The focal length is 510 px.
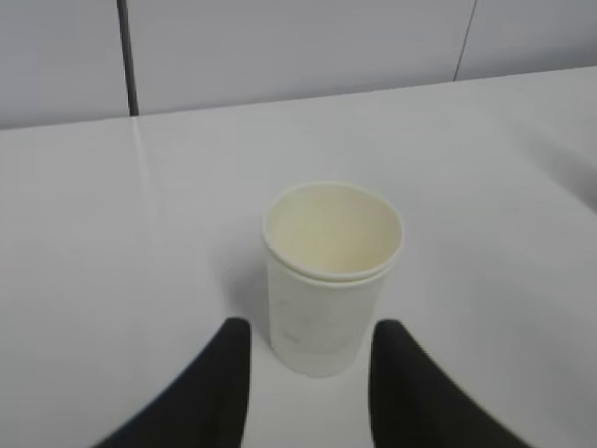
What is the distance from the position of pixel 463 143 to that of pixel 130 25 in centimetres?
32.6

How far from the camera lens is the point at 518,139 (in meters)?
0.518

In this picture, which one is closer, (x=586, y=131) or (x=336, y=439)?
(x=336, y=439)

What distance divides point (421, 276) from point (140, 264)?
0.187 m

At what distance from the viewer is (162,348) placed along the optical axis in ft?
0.941

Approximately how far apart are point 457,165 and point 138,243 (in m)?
0.288

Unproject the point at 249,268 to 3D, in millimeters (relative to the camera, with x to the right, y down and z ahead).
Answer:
(-32, 29, 340)

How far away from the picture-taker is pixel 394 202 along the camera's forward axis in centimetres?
41.2

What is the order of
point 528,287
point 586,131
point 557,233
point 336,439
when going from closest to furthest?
point 336,439 → point 528,287 → point 557,233 → point 586,131

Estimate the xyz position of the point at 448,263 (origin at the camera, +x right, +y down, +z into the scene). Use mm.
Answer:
(106, 27, 361)

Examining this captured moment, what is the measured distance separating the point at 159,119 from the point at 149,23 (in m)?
0.086

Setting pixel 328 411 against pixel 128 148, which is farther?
pixel 128 148

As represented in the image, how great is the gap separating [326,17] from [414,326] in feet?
1.123

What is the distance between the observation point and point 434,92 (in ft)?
1.945

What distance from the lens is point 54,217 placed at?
0.365m

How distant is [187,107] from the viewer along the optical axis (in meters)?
0.513

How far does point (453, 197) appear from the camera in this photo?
16.78 inches

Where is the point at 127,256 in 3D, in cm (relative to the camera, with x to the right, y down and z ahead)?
(-11.2, 2.1, 34.0)

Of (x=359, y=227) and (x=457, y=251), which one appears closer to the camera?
(x=359, y=227)

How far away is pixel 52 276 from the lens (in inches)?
12.65

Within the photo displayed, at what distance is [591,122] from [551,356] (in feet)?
1.202

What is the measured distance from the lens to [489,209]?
16.37 inches

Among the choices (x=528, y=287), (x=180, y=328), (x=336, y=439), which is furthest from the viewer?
(x=528, y=287)
